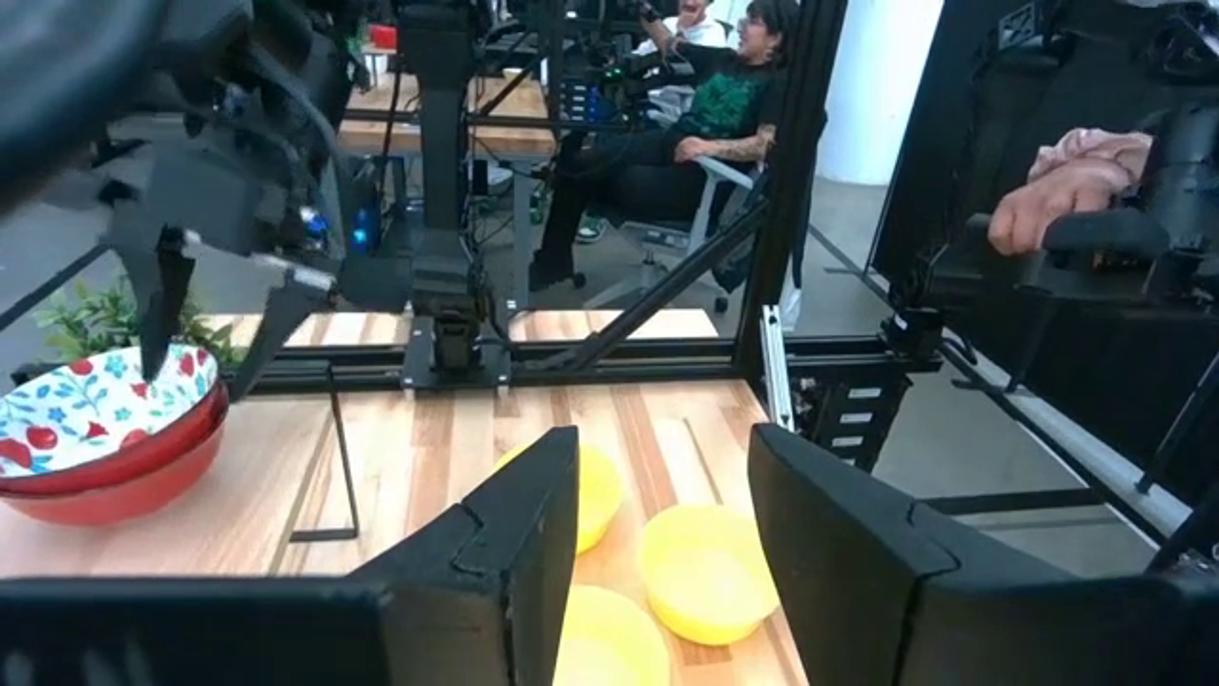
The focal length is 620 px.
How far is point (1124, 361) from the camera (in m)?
2.023
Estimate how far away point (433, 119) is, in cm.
54.6
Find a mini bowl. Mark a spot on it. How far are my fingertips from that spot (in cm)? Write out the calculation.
Where the fingertips would meet: pixel (670, 456), depth: about 11.0 cm
Mini bowl: pixel (713, 597), depth: about 50.0 cm
Forward = object depth - fingertip depth = 50.0 - 11.0 = 39.0 cm
Right of the fingertips: about 7.1 cm
Down from the fingertips: about 18.3 cm
Distance = sqrt(forward^2 + right^2 + down^2) = sqrt(39.0^2 + 7.1^2 + 18.3^2) = 43.7 cm
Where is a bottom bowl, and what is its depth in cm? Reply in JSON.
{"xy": [134, 498], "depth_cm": 32.0}
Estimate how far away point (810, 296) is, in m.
2.927
